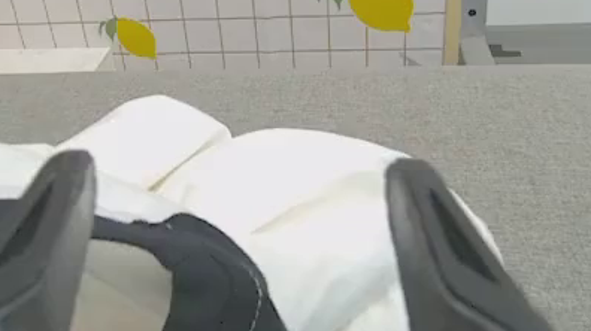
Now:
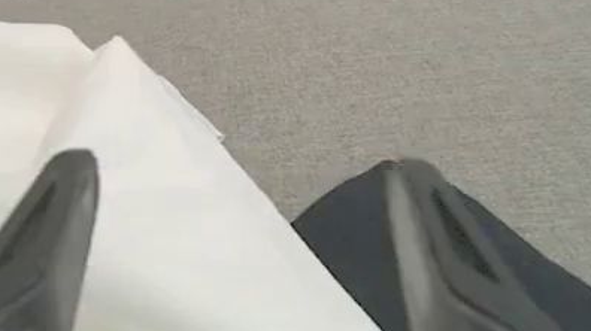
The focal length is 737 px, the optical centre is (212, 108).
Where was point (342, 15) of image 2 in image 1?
out of view
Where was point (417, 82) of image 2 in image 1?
out of view
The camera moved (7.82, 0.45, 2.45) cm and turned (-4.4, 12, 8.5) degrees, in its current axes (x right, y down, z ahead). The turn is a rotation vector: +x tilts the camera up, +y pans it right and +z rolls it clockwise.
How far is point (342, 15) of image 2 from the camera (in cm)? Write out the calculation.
In image 1: out of view, so can't triangulate
Depth ≈ 35.9 cm
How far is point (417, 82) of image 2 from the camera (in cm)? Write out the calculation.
In image 1: out of view, so can't triangulate
Depth ≈ 30.6 cm
